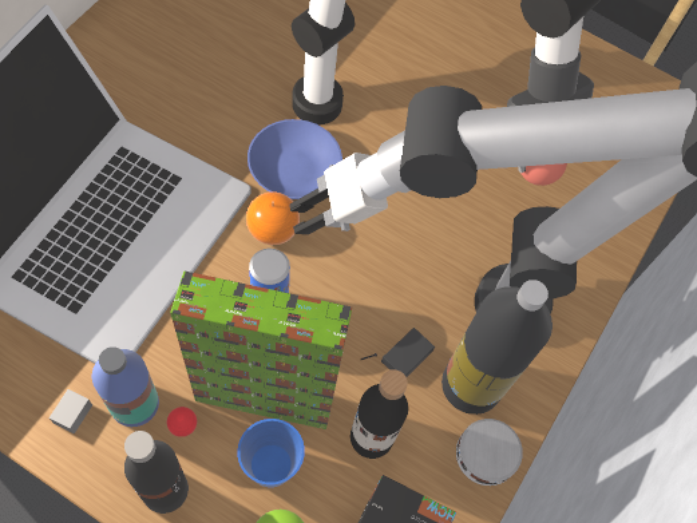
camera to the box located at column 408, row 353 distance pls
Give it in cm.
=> Maybe 115.6 cm.
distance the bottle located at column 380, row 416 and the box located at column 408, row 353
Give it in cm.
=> Around 20.4 cm.
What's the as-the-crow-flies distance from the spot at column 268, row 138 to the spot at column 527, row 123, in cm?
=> Best guess: 55.0 cm.
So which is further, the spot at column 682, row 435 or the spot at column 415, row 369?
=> The spot at column 415, row 369, I'd say.
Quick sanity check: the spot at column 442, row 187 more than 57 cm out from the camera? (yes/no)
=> Yes
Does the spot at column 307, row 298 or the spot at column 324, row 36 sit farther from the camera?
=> It would be the spot at column 324, row 36.
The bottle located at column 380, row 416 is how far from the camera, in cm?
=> 96.5 cm or so.
